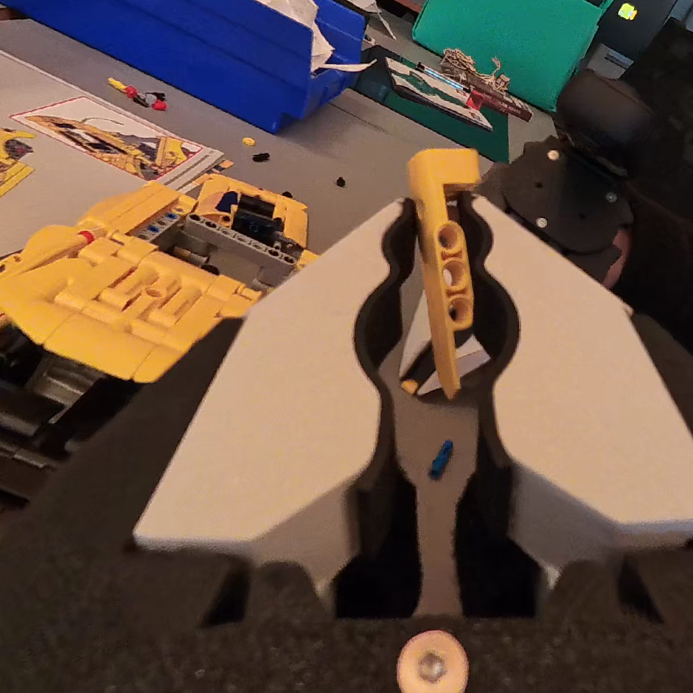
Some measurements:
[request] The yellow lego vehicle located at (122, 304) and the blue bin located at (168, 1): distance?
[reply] 39.9 centimeters.
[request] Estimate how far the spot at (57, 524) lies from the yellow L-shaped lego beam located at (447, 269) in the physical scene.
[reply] 8.4 centimeters.
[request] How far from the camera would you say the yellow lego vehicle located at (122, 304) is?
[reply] 19.7 centimeters.
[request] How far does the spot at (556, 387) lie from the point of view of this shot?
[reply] 8.0 centimeters.
